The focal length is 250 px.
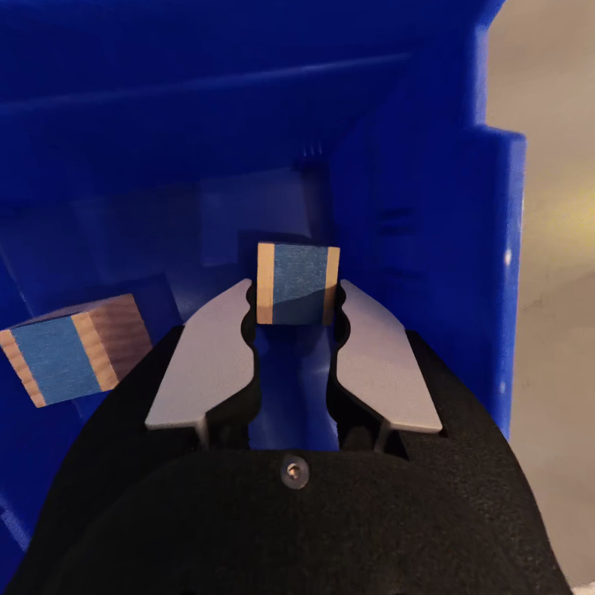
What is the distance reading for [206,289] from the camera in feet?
0.499

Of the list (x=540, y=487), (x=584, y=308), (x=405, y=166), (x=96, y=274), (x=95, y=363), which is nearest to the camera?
(x=405, y=166)

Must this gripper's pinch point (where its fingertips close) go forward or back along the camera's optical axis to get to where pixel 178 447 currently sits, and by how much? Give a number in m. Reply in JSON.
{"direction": "back", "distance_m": 0.088}

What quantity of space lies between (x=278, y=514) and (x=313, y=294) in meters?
0.087

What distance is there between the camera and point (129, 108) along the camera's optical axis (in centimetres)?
6.9

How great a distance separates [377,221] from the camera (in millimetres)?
108

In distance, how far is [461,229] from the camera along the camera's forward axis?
0.230 feet

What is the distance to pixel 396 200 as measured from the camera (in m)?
0.093

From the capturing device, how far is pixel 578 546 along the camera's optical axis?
0.893 feet

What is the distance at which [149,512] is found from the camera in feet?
0.143

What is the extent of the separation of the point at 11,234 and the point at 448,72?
0.201 meters

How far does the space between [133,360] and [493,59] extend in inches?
10.32

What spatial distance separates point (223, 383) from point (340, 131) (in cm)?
11.2

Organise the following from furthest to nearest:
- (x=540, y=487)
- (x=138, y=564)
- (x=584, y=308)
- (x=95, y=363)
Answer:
(x=540, y=487), (x=584, y=308), (x=95, y=363), (x=138, y=564)

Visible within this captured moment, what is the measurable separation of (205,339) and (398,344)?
0.219ft

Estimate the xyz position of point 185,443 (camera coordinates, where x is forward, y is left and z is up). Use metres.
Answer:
(0.058, 0.026, -0.034)

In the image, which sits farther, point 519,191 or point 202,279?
point 202,279

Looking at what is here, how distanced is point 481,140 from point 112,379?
0.535ft

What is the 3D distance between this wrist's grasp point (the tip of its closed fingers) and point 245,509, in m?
0.110

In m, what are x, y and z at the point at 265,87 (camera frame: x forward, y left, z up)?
(0.071, 0.009, 0.060)

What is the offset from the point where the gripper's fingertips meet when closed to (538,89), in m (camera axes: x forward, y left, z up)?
(0.006, -0.146, 0.117)

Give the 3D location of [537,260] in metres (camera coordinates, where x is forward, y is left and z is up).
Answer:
(0.179, -0.172, 0.027)

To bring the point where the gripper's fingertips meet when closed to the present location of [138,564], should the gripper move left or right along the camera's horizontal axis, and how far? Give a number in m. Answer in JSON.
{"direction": "left", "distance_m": 0.023}

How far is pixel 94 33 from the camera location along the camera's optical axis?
1.85 inches

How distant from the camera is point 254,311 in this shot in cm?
12.4

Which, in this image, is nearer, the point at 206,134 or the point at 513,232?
the point at 513,232

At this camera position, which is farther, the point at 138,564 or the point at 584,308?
the point at 584,308
